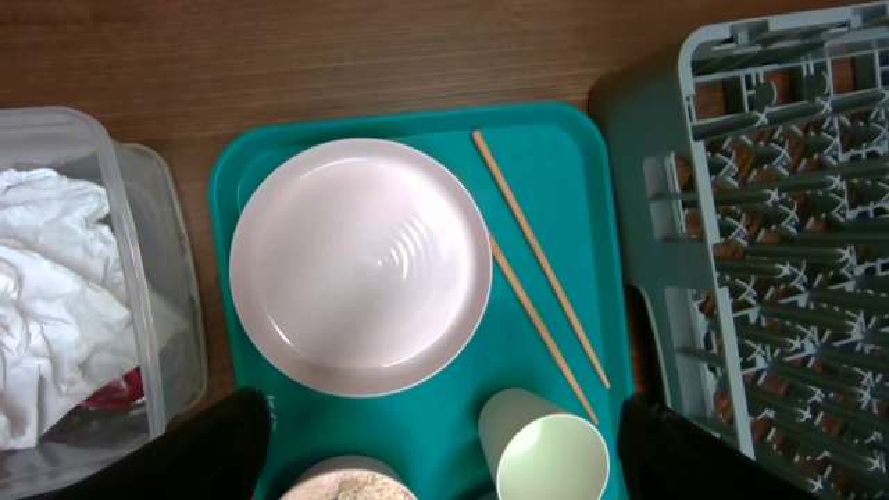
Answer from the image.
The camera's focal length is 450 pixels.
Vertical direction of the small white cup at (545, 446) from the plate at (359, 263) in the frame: down
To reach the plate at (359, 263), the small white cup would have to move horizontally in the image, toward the left.
